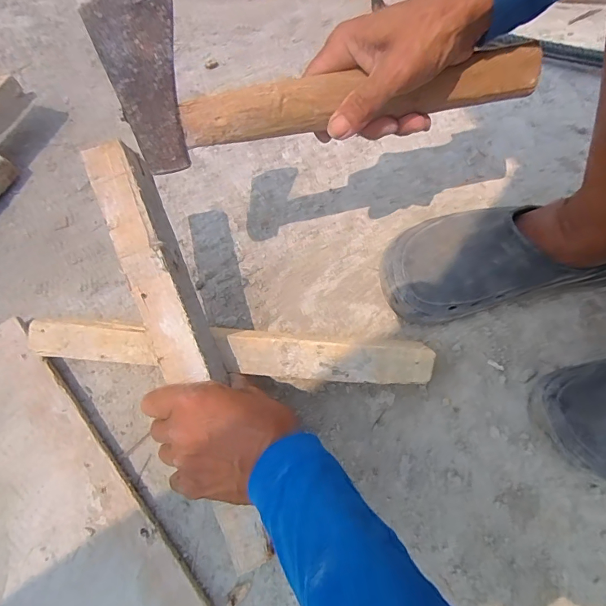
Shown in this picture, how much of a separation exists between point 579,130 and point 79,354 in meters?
0.645

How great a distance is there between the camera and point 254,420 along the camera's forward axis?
31.1 cm

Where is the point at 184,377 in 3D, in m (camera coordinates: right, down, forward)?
(-0.096, 0.060, 0.336)

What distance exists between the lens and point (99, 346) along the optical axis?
0.397m

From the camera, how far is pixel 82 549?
0.367m

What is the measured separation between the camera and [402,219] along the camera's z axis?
50.1cm

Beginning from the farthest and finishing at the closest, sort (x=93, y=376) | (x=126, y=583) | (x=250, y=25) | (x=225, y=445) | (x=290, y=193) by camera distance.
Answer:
(x=250, y=25)
(x=290, y=193)
(x=93, y=376)
(x=126, y=583)
(x=225, y=445)

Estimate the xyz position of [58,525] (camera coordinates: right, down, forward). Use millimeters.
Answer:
(-220, 200, 375)

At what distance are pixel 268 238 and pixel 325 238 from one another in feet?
0.224

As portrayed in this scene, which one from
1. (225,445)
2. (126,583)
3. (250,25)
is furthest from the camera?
(250,25)

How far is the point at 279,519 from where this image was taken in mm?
261

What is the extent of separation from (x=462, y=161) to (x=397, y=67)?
0.902 ft

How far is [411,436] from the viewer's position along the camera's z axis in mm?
411

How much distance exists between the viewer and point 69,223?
0.504m

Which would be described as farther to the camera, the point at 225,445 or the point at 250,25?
the point at 250,25

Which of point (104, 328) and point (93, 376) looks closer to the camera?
point (104, 328)

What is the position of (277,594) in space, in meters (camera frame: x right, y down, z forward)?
(-0.023, 0.258, 0.368)

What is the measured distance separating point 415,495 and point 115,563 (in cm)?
27.5

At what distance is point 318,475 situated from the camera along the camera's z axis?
0.268 m

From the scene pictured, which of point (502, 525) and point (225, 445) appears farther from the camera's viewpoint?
point (502, 525)

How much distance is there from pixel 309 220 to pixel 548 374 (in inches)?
12.15

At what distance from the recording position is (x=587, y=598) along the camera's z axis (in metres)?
0.359

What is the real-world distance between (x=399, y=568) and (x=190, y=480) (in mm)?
164
